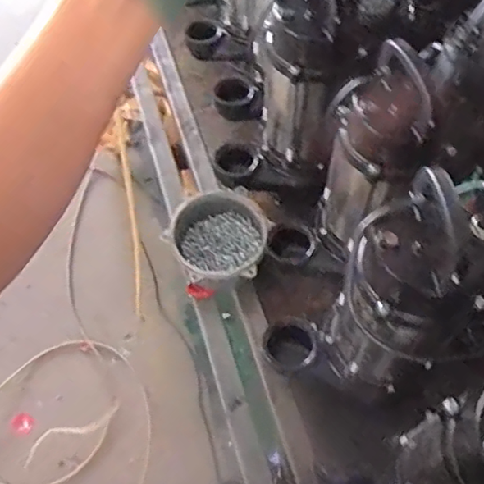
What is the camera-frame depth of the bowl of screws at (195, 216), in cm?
84.2
